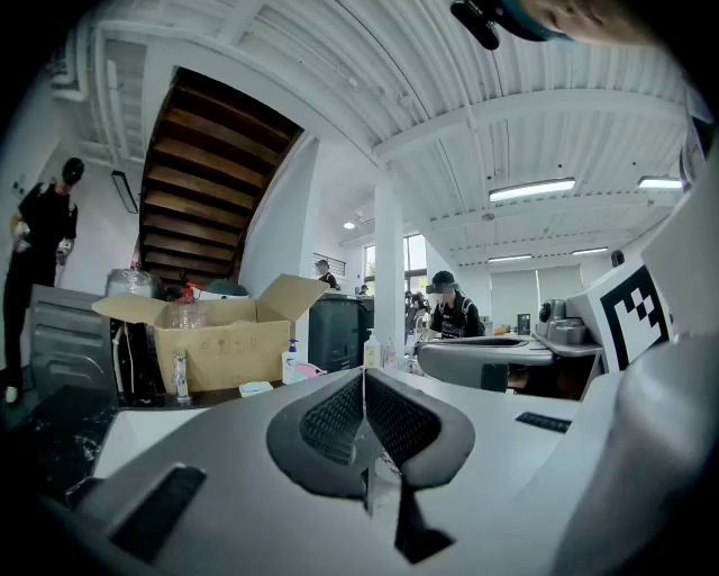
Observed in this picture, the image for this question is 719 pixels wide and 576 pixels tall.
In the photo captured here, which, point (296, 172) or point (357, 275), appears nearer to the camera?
point (296, 172)

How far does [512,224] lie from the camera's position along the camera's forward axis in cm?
271.6

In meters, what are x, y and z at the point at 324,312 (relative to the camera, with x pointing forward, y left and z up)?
(1.280, 0.286, -0.199)

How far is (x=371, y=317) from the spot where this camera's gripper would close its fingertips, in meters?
1.74

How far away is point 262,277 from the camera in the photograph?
1476mm

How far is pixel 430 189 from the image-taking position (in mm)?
2250

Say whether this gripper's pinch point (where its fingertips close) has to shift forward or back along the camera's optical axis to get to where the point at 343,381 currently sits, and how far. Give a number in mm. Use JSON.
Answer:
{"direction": "back", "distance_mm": 24}

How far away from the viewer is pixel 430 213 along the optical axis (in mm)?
2881

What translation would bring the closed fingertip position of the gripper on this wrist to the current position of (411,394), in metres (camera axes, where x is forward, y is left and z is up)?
(-0.039, -0.016, 0.002)

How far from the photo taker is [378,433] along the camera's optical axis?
0.08m

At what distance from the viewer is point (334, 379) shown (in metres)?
0.09

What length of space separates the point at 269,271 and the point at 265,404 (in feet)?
5.03

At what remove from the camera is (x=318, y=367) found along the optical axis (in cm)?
120.0

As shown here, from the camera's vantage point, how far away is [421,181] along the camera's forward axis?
6.911 ft

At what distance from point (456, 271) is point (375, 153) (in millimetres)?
4287

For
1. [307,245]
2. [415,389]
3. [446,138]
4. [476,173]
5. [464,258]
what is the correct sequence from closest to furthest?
[415,389] → [307,245] → [446,138] → [476,173] → [464,258]

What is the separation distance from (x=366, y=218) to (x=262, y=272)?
248.7 centimetres

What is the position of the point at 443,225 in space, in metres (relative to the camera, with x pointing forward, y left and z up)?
(3.013, -1.597, 1.188)

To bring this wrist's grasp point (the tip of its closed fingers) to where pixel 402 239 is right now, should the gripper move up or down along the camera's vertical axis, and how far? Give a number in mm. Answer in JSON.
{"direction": "up", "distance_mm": 562}

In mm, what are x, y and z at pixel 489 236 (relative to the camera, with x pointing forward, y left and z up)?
(3436, -3087, 1199)

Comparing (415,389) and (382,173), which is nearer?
(415,389)

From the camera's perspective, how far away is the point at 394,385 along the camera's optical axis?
81mm

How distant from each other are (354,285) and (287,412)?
4.41 m

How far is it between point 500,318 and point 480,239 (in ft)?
7.86

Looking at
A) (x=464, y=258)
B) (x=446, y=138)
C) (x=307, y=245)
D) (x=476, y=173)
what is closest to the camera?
(x=307, y=245)

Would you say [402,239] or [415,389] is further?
[402,239]

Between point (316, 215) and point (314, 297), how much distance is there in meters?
0.68
